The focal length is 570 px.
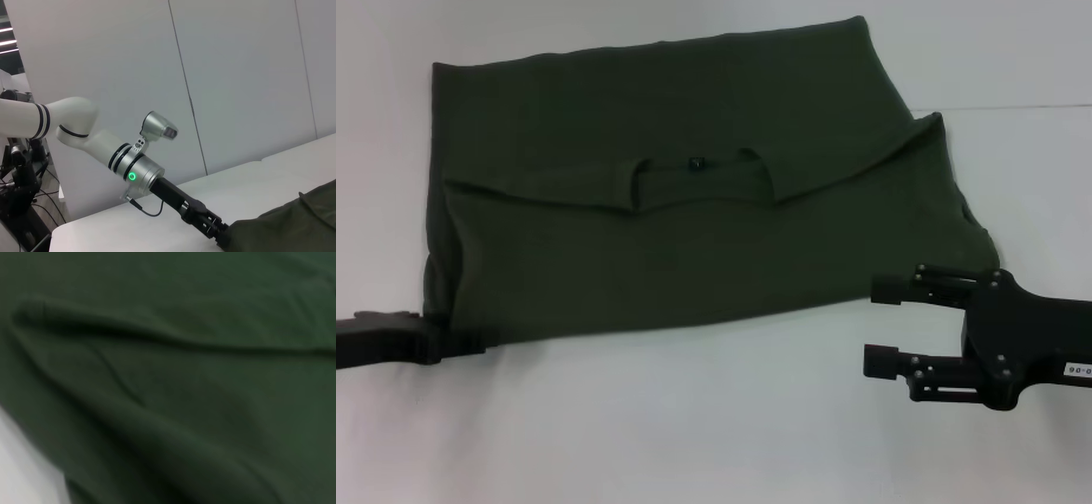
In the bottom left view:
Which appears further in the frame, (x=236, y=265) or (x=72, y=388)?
(x=236, y=265)

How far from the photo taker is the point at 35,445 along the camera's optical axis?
232 millimetres

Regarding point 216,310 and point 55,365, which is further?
point 216,310

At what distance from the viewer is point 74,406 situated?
25.0cm

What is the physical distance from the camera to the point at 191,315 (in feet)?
1.03

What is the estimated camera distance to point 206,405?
0.888 feet

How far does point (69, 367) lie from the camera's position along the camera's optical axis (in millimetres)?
265

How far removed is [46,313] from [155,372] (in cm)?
5.9

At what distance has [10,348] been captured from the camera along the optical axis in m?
0.26

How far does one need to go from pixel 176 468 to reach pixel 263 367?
0.303 feet

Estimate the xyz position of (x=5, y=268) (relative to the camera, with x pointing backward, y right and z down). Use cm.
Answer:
(-30.3, -8.4, -5.7)

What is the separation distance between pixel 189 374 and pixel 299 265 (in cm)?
16.5

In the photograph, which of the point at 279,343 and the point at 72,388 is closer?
the point at 72,388

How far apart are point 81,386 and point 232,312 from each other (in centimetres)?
11.3

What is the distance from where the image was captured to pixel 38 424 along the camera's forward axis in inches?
9.39

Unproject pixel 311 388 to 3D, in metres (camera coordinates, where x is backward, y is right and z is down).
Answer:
(-0.299, 0.077, 0.006)

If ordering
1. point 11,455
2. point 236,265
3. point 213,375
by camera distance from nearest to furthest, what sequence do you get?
point 11,455
point 213,375
point 236,265

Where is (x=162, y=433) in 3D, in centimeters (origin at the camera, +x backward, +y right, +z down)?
(-24.2, -0.2, 2.4)

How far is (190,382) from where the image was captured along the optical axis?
27.8cm

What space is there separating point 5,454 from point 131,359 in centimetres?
8.0

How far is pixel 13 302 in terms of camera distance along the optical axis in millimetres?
286

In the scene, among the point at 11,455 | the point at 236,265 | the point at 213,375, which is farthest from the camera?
the point at 236,265

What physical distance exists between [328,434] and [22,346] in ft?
0.50
